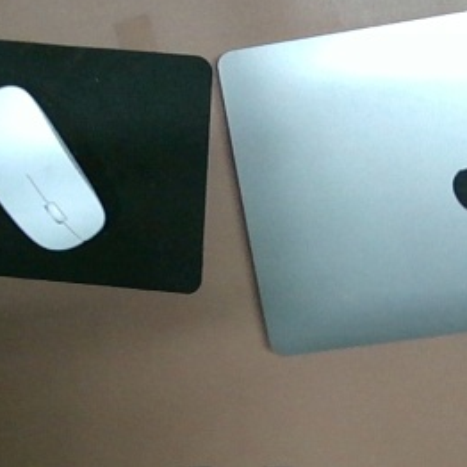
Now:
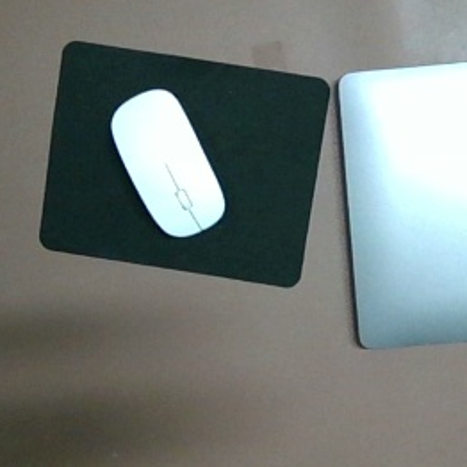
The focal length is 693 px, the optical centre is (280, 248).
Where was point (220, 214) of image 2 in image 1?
[100, 224]
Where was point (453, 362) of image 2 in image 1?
[376, 363]
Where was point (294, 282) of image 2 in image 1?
[195, 287]
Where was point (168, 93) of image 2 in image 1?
[22, 90]
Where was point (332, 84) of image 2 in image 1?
[213, 64]
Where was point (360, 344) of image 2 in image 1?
[273, 351]
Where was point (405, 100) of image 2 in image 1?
[299, 78]
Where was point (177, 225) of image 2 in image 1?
[54, 239]
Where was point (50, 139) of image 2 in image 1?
out of view
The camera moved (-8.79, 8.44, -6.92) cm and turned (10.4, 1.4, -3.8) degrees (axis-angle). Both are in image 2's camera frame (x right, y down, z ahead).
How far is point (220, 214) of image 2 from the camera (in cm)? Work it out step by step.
Match in image 1: (100, 224)
Lens distortion: small
With the camera's turn undone = (100, 224) rotated by (-10.4, -1.4, 3.8) degrees = (78, 338)
Shift in x = 78 - 220 = -142 px
Pixels from centre = 78 - 280 = -202 px
Depth = (focal length · move right - pixels from centre · move ahead) / shift = (693 · (-8.79) - (-202) · (-6.92)) / (-142) = (-6091.47 - 1397.84) / (-142) = -7489.31 / (-142) = 52.7 cm
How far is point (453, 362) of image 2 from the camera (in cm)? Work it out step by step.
Match in image 1: (376, 363)
Lens distortion: small
With the camera's turn undone = (376, 363) rotated by (-10.4, -1.4, 3.8) degrees = (351, 503)
Shift in y = 503 - 362 = 141 px
Pixels from centre = 503 - 248 = 255 px
Depth = (focal length · move down - pixels from centre · move ahead) / shift = (693 · 8.44 - 255 · (-6.92)) / 141 = (5848.92 - (-1764.6)) / 141 = 7613.52 / 141 = 54.0 cm
